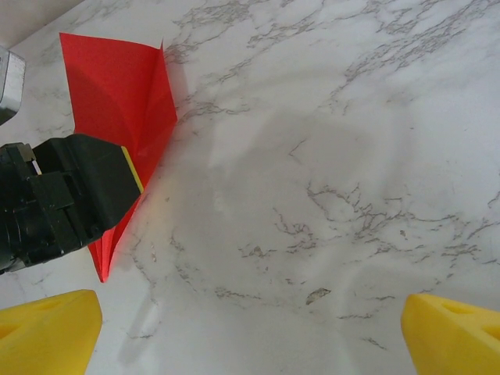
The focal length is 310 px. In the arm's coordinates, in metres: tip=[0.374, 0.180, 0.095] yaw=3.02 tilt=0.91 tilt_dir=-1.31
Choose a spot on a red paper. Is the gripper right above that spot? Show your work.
Red paper: pixel (122, 103)
Where the gripper would land: (319, 312)
Offset right in the picture ~ -0.141 m
Offset up in the picture ~ 0.159 m
Picture right, in the arm's axes = (cos(yaw), sin(yaw)) = (cos(3.02), sin(3.02)) = (-0.993, 0.121)
Picture up, in the arm's axes = (-sin(yaw), cos(yaw)) = (-0.121, -0.993)
Move = offset right * picture right + offset up * picture up = -0.141 * (-0.993, 0.121) + 0.159 * (-0.121, -0.993) = (0.121, -0.175) m
Goal = tip + move = (0.374, 0.180) + (0.121, -0.175) = (0.495, 0.005) m
Length of the move = sqrt(0.121**2 + (-0.175)**2) = 0.213 m
Lined up (within 0.02 m)? 0.213 >= 0.02, so no
